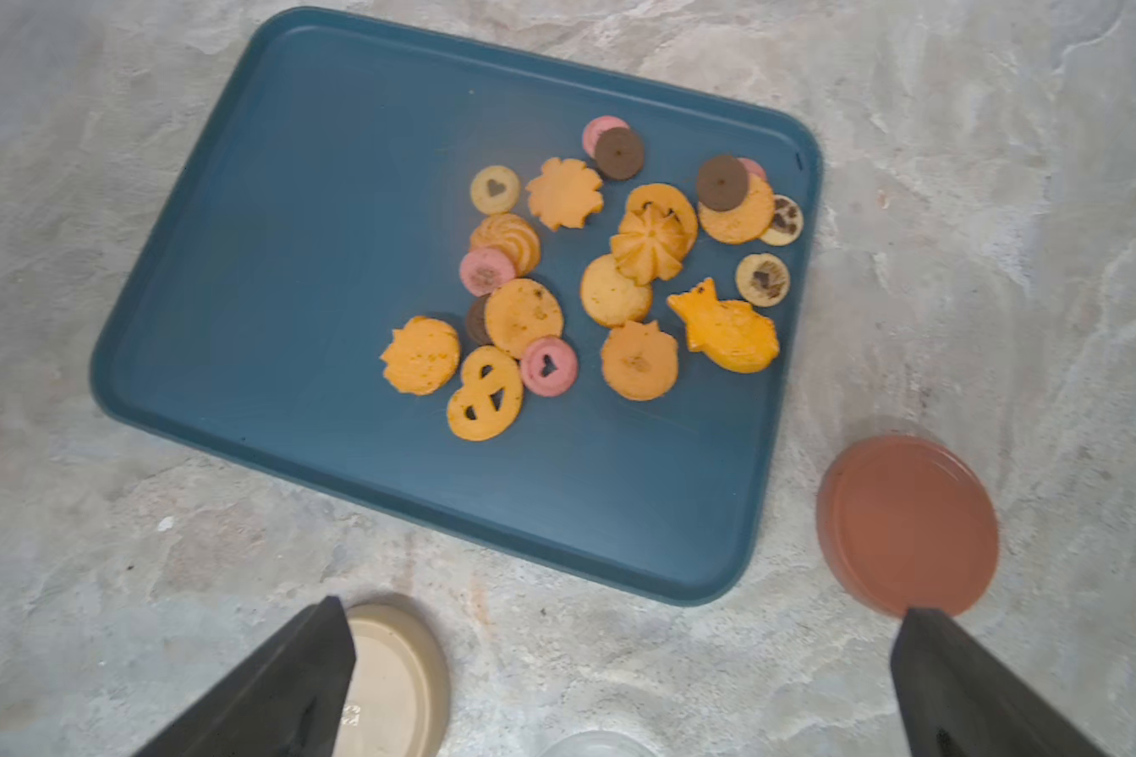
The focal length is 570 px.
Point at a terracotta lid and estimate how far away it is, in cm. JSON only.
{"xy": [909, 525], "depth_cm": 28.5}
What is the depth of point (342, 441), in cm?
31.8
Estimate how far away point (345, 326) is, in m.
0.335
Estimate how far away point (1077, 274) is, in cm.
33.1
